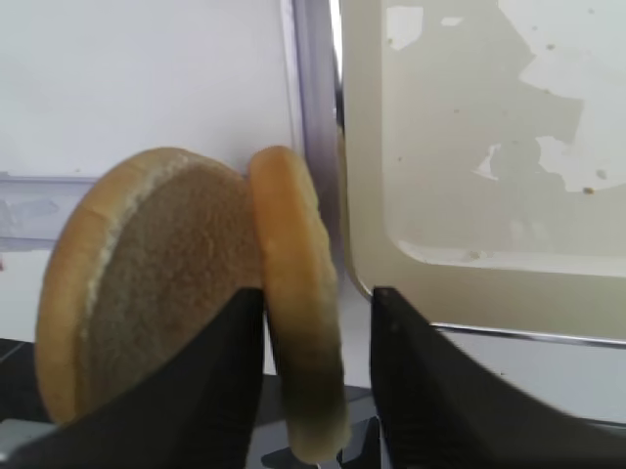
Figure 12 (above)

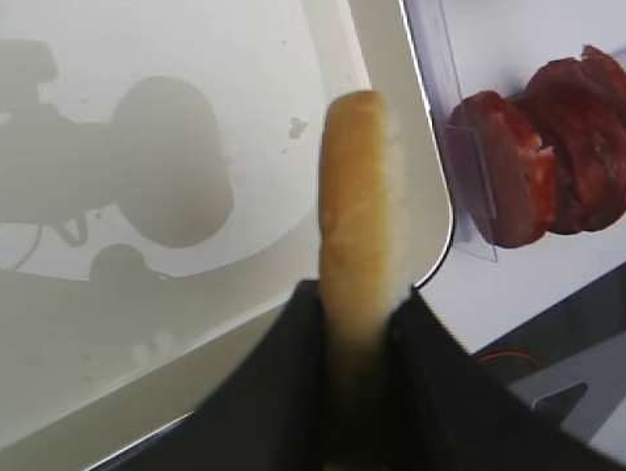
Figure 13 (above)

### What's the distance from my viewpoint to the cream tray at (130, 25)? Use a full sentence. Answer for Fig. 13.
The cream tray at (130, 25) has a depth from the camera of 0.213m.

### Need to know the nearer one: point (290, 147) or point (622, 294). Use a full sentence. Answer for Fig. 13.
Comparing point (290, 147) and point (622, 294), the smaller distance from the camera belongs to point (290, 147).

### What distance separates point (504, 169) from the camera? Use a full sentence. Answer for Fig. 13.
The estimated depth of point (504, 169) from the camera is 0.238m.

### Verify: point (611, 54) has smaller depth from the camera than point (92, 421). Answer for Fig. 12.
no

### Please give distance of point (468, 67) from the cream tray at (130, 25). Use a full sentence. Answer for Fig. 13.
Point (468, 67) and the cream tray at (130, 25) sit about 0.142m from each other.

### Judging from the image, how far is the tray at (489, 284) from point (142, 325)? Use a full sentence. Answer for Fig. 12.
The real-world distance between the tray at (489, 284) and point (142, 325) is approximately 0.116m.

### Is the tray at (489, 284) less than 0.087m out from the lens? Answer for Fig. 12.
no

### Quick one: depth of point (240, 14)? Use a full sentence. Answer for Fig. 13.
Along the camera's viewing axis, point (240, 14) is 0.227m out.

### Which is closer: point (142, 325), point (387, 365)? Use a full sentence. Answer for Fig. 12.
Looking at point (142, 325) and point (387, 365), the camera sits closer to point (387, 365).

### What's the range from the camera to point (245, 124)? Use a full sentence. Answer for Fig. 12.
Along the camera's viewing axis, point (245, 124) is 0.174m out.

